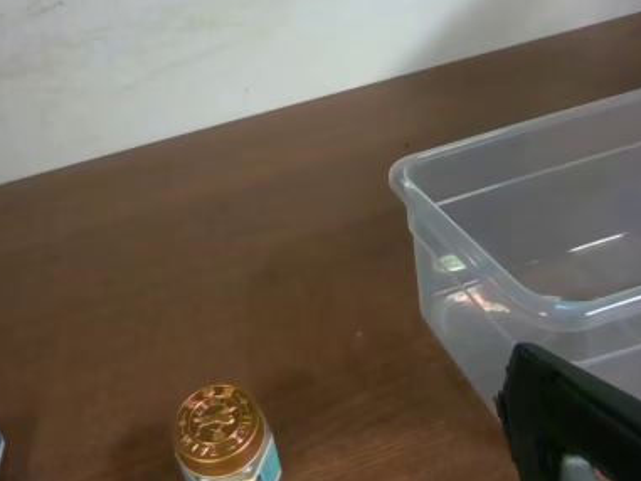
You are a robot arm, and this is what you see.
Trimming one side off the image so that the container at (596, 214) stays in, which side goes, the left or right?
left
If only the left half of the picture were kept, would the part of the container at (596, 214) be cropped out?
yes
